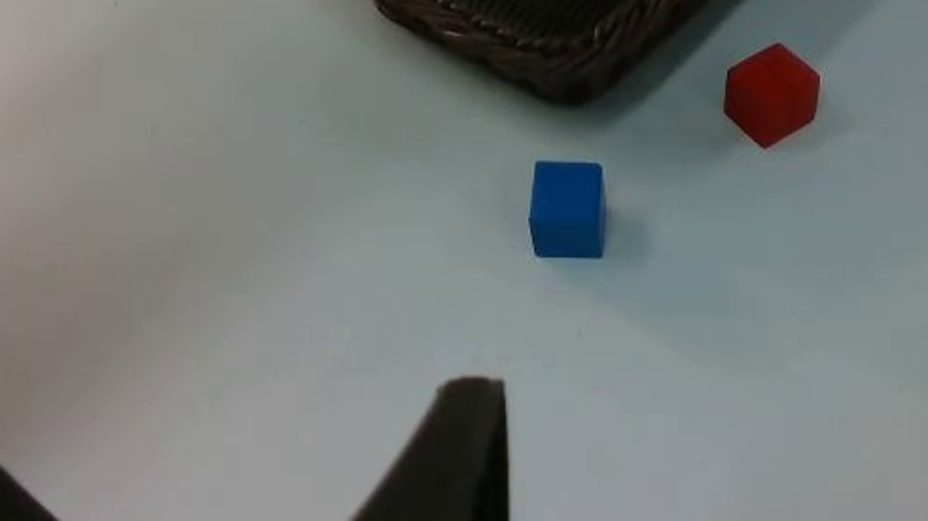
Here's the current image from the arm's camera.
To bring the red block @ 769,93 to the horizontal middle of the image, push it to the left.
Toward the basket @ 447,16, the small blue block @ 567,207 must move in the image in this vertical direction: up.
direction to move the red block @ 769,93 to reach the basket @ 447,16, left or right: left
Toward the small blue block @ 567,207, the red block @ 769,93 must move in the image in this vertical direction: down.
